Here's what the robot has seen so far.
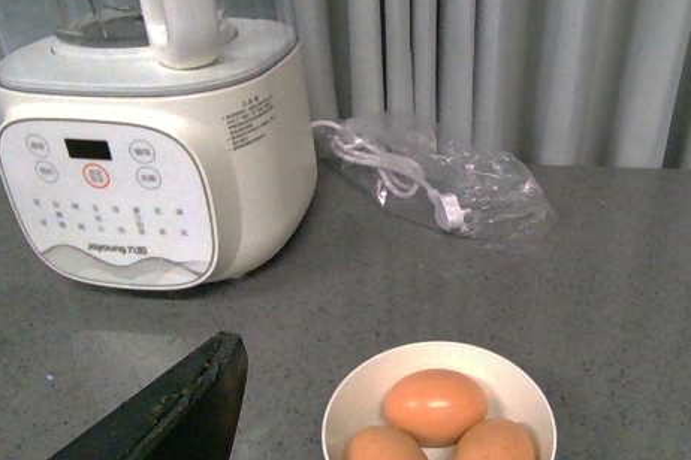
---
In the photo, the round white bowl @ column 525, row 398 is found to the right of the gripper.
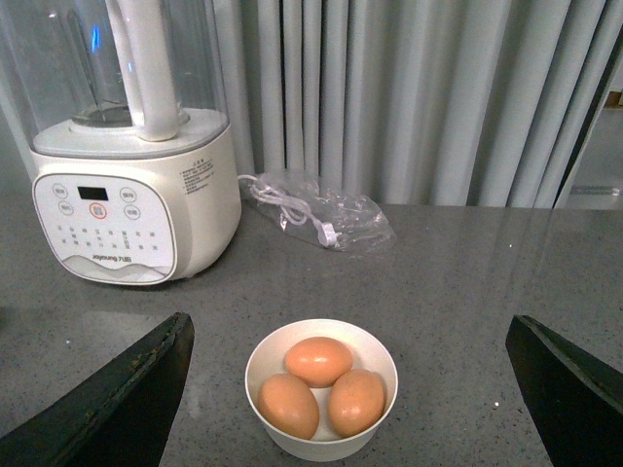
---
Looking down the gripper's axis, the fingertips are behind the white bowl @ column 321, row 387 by 14.1 cm.
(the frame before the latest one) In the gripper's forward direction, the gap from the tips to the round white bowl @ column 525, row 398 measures 15.6 cm.
